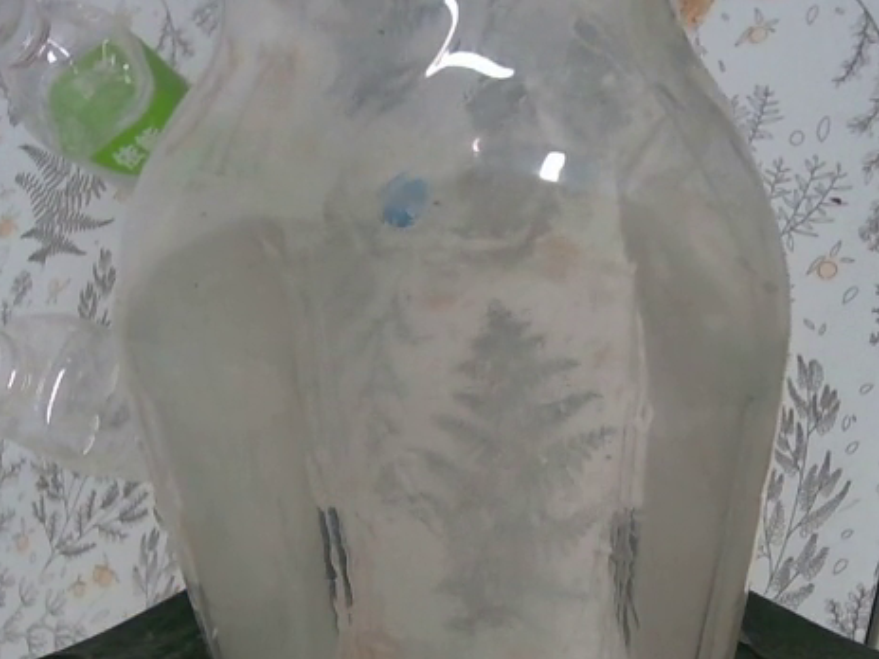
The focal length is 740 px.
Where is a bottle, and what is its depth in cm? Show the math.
Pixel: (35, 379)
Edge pixels: (17, 441), (59, 314)
Apparent span = √((59 - 17)² + (441 - 314)²) = 134 px
Physical span ≈ 5.4 cm
Depth = focal length · physical span / apparent span = 740 · 5.4 / 134 = 29.8 cm
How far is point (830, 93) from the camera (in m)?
0.323
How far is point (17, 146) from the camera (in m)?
0.501
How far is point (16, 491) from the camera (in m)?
0.453
